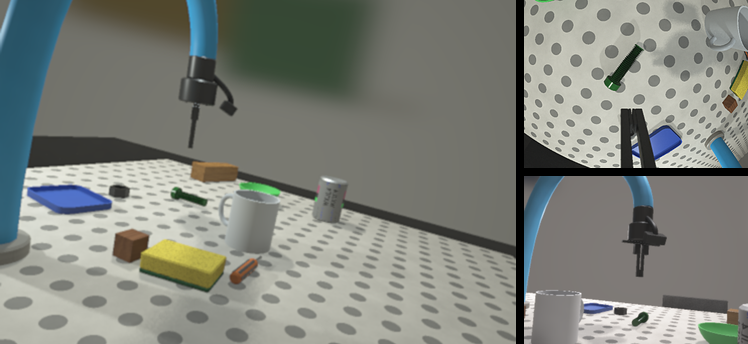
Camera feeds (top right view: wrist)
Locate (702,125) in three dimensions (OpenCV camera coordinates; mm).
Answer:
(212, 123, 315)

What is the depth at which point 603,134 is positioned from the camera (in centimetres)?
28.0

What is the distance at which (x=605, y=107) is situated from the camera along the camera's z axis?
25.2 cm

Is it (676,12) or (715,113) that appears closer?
(676,12)

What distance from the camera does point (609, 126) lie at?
272 millimetres

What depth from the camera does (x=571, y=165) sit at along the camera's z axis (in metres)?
1.39

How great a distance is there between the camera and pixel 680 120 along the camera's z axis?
0.29m

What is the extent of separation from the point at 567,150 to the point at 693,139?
0.43 m

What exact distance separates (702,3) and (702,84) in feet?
0.62

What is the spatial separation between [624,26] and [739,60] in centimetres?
33.0

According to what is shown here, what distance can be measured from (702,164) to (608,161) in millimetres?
481

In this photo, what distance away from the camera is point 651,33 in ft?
0.68

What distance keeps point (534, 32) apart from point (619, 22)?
0.19m

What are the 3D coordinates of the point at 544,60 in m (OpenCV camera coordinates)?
(-0.193, -0.056, 0.194)

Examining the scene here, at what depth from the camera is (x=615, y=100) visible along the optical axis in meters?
0.25

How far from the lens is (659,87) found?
0.25m

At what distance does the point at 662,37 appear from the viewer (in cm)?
21.3

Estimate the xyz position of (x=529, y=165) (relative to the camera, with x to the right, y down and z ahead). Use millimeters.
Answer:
(-1153, 877, 658)

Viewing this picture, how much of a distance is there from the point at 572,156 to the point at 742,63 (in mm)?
628
